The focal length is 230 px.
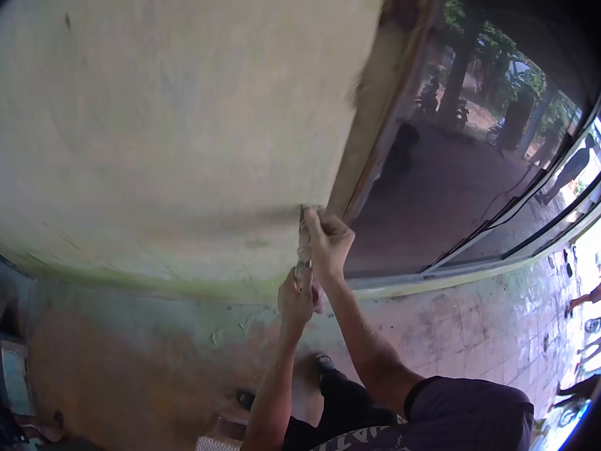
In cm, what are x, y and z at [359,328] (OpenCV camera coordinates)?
(10.6, 17.8, 36.3)

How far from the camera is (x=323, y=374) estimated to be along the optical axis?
1141 mm

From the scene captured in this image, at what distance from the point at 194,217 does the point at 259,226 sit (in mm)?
132

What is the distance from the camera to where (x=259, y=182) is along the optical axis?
13.28 inches

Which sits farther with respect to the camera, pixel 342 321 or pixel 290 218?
pixel 290 218

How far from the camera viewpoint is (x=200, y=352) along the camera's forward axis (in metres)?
1.135

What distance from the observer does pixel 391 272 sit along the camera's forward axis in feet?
6.730

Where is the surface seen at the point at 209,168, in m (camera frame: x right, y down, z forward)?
(-0.124, -0.079, 0.294)

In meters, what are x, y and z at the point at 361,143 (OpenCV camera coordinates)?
(0.091, -0.119, 0.315)

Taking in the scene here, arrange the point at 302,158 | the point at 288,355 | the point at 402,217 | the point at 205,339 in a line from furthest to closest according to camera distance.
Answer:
1. the point at 402,217
2. the point at 205,339
3. the point at 288,355
4. the point at 302,158

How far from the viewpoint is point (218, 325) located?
1.243m

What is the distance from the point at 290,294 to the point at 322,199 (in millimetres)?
185

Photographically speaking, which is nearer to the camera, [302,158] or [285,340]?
[302,158]

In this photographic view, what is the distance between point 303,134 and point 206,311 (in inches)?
51.39

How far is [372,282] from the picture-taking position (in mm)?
1070

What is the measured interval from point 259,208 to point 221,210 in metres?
0.070

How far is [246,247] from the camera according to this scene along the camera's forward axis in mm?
546

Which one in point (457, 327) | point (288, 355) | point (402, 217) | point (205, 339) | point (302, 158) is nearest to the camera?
point (302, 158)

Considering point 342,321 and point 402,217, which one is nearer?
point 342,321

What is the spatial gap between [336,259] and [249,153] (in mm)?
219

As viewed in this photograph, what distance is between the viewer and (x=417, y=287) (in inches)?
48.26

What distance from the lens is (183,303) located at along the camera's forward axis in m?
1.216

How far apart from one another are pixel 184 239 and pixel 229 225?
0.142 metres
